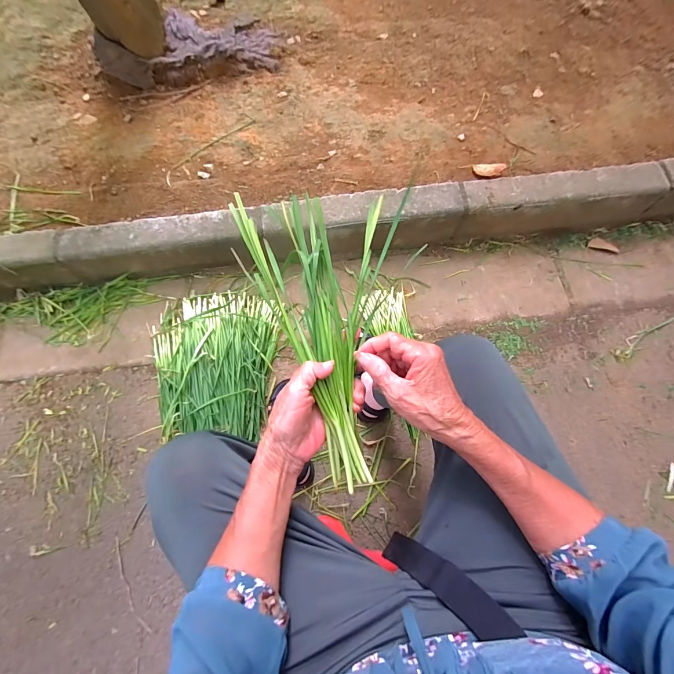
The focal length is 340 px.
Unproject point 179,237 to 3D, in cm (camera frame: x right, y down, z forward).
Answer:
(-38.6, -24.2, 82.6)

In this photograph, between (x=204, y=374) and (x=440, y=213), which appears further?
(x=440, y=213)

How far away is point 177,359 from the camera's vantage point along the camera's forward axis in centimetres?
79.5

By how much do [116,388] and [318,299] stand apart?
0.728 metres

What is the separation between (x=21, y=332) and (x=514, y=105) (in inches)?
62.09

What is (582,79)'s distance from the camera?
112.3 centimetres

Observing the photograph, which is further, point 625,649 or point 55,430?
point 55,430

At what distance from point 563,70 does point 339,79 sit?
74.4cm

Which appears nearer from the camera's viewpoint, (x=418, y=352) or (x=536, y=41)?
(x=418, y=352)

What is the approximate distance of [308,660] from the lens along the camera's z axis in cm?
30.1

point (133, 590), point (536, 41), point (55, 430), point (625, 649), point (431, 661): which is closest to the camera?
point (431, 661)

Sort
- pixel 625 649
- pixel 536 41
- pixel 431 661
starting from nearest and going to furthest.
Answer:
pixel 431 661, pixel 625 649, pixel 536 41

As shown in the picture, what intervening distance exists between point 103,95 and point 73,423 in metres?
0.997

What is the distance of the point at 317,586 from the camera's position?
33.4 centimetres

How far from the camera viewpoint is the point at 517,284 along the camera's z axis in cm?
90.0

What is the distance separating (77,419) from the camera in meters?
0.809

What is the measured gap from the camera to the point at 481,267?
3.019 feet

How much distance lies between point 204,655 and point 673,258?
1.300 meters

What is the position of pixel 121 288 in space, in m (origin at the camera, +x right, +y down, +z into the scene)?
(-0.589, -0.131, 0.920)

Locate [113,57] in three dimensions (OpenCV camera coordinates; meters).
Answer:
(-0.672, -0.838, 1.013)

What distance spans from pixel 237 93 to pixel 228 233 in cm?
59.0

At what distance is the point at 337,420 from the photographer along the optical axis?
0.342 m

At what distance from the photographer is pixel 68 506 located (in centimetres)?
73.9
